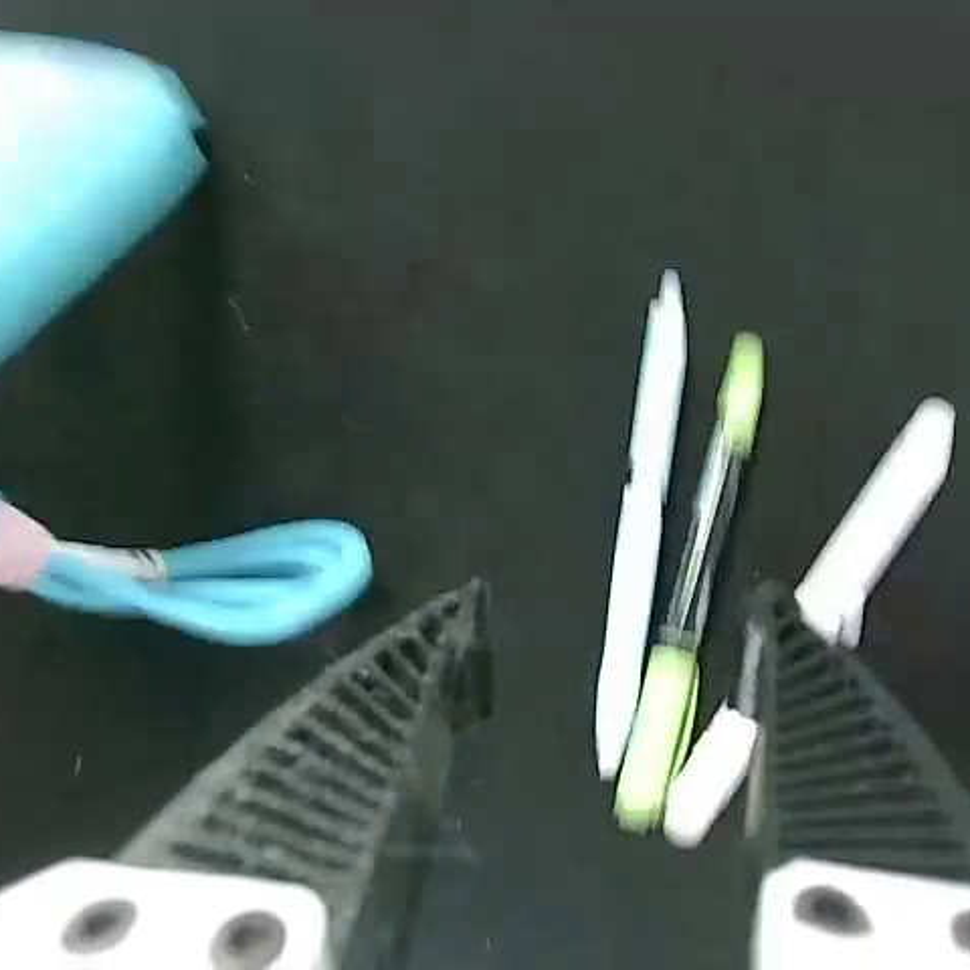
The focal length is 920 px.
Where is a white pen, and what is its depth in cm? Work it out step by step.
Location: (639, 508)
Edge pixels: (605, 779), (676, 271)
Apparent span = √((676 - 605)² + (779 - 271)²) = 513 px
Physical span ≈ 14.5 cm
Depth = focal length · physical span / apparent span = 920 · 14.5 / 513 = 26.0 cm
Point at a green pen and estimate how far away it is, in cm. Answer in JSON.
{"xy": [708, 526], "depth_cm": 25.3}
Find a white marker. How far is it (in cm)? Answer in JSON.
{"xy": [861, 534], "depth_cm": 25.0}
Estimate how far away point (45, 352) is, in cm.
25.9
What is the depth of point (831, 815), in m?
0.088
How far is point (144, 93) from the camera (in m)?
0.253
